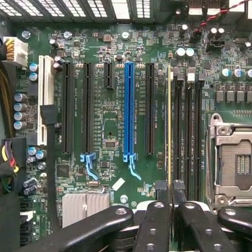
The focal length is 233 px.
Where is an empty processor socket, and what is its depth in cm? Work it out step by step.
Pixel: (245, 162)
Endpoints: (243, 206), (244, 123)
Span in the image = sqrt((244 - 243)**2 + (206 - 123)**2) = 83 px
Physical span ~ 8.3 cm
Depth = focal length * physical span / span in the image = 233 * 8.3 / 83 = 23.3 cm
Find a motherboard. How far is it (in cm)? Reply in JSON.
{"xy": [109, 125], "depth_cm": 23.6}
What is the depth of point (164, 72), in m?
0.238
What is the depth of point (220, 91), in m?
0.234
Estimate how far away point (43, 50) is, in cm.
23.5
